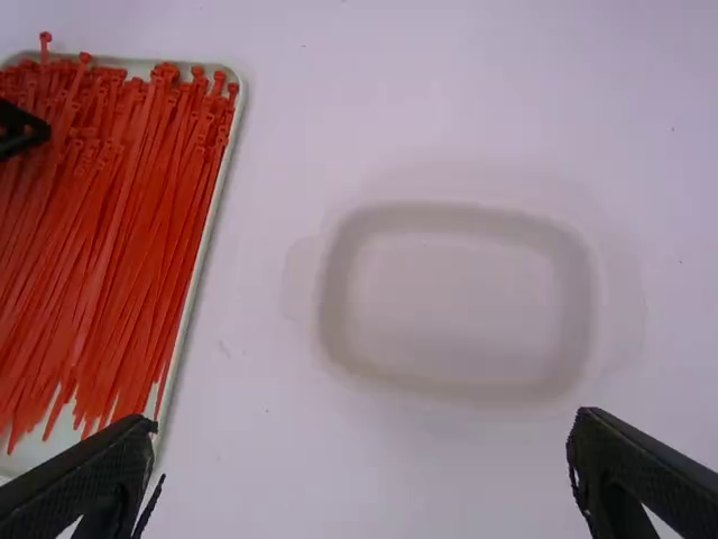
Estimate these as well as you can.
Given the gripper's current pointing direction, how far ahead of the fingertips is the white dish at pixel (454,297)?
22.1 centimetres
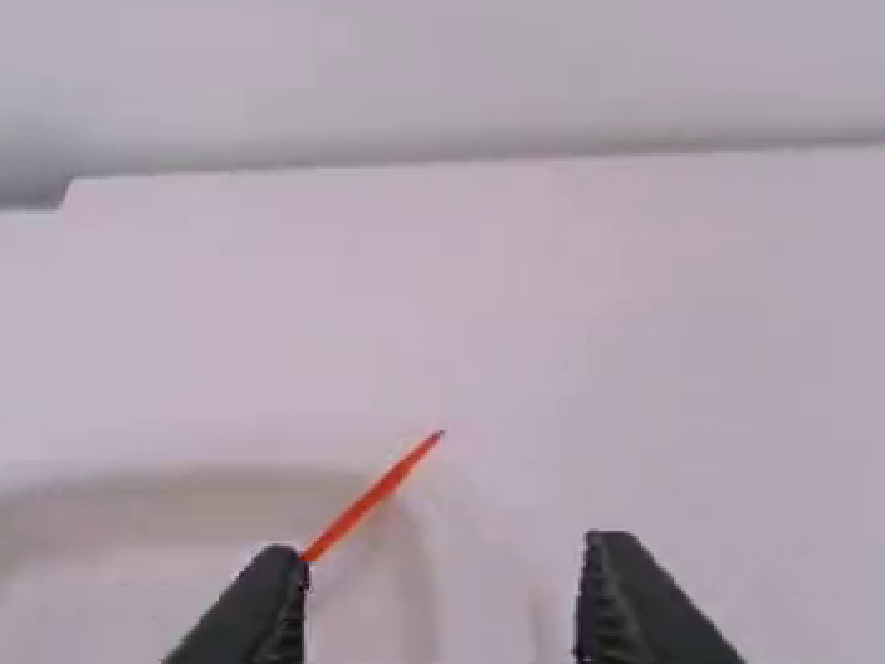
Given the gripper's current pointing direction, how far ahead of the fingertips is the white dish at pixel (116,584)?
19.6 centimetres
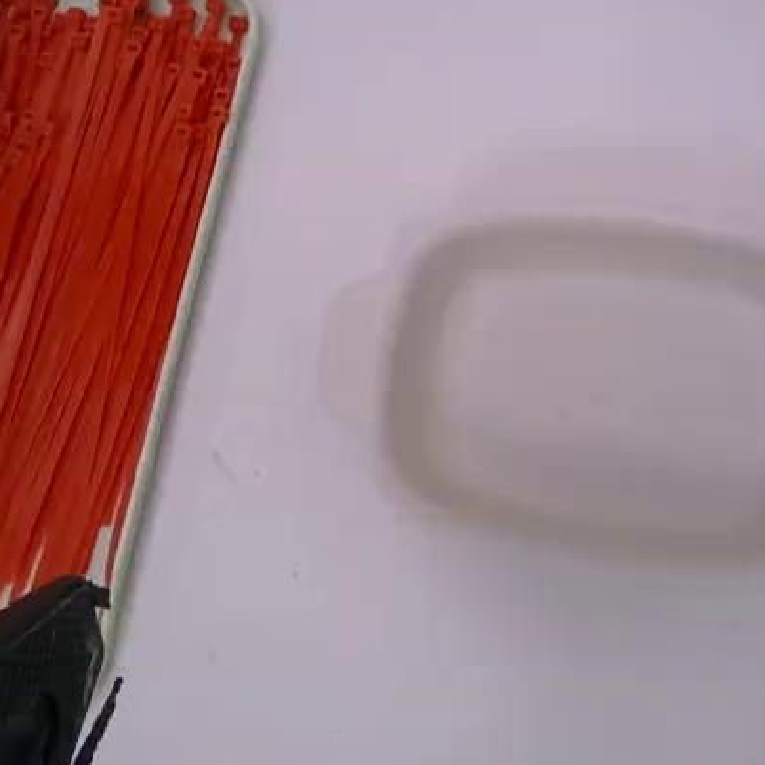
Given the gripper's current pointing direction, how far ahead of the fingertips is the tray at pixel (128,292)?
26.9 centimetres
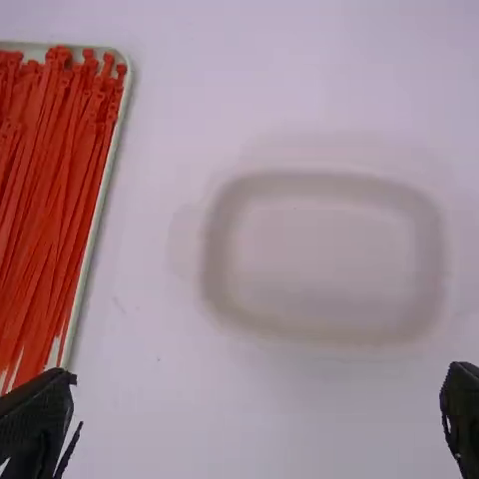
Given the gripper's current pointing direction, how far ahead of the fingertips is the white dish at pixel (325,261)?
22.0 centimetres
